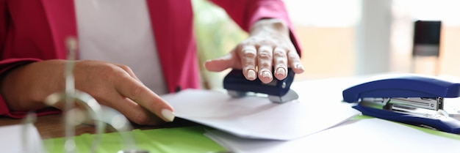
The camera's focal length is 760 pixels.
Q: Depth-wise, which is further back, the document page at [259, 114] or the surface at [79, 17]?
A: The surface at [79, 17] is the more distant one.
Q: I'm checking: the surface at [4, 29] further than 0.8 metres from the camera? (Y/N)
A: Y.
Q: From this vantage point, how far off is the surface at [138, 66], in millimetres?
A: 1355 millimetres.
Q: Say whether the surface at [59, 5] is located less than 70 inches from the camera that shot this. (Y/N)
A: Y.
